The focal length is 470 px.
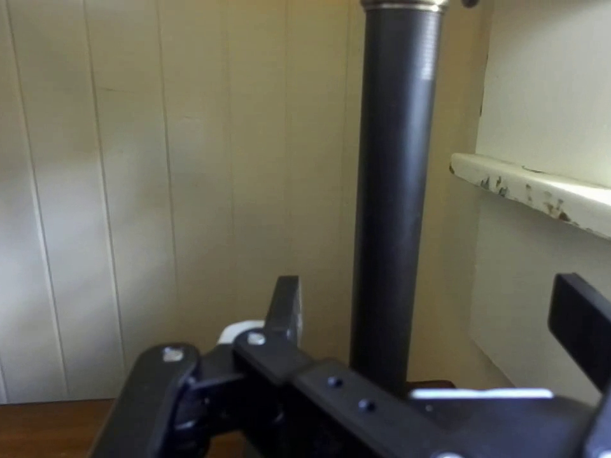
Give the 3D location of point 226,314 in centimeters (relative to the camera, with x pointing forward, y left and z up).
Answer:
(71.3, 11.8, -12.9)

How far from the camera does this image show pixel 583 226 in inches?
9.09

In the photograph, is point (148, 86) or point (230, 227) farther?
point (230, 227)

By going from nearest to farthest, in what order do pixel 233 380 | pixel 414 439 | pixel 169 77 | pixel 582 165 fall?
pixel 414 439 < pixel 233 380 < pixel 582 165 < pixel 169 77

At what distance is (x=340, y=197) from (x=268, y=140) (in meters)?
0.131

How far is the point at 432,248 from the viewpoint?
0.520 m

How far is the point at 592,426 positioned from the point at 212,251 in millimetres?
633

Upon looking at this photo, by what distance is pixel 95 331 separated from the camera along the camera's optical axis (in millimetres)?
691

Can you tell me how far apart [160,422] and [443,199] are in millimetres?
439

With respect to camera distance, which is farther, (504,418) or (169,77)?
(169,77)

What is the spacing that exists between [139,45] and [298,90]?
0.200m

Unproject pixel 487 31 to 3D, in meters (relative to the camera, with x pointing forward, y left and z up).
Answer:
(0.359, -0.143, 0.156)

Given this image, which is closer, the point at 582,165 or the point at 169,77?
the point at 582,165

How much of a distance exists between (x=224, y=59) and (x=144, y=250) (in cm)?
28.0

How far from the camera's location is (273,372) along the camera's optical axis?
10.2 centimetres

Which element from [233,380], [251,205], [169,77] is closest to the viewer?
[233,380]

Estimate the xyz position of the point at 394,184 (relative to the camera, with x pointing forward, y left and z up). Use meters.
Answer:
(0.204, -0.039, 0.020)

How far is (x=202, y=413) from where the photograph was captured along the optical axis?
0.375 ft

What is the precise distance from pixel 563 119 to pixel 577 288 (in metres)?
0.184

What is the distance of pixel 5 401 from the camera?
2.311 ft

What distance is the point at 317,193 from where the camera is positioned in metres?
0.673

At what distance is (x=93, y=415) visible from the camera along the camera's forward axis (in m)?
0.330

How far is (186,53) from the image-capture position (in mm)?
597
